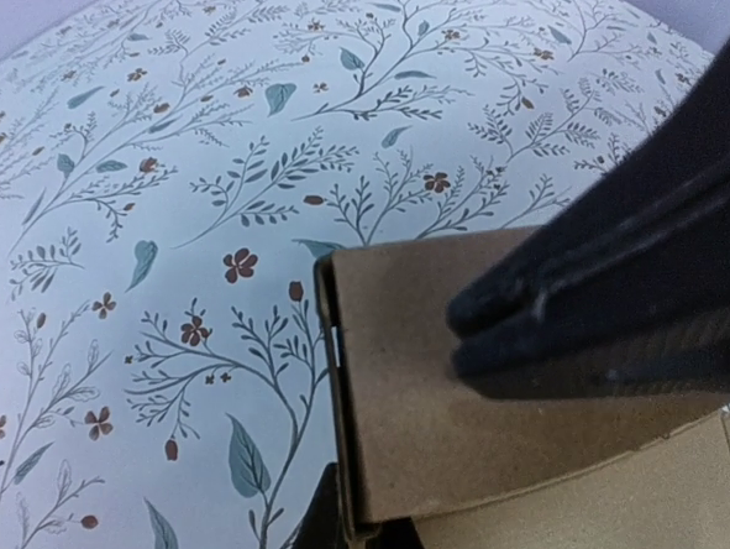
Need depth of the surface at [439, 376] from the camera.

6.5 centimetres

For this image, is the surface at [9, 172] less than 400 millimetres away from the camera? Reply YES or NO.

YES

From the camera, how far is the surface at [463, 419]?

6.1 centimetres

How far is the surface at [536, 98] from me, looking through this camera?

25.0 centimetres

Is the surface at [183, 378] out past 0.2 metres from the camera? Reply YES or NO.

NO

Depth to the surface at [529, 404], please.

6.3 centimetres

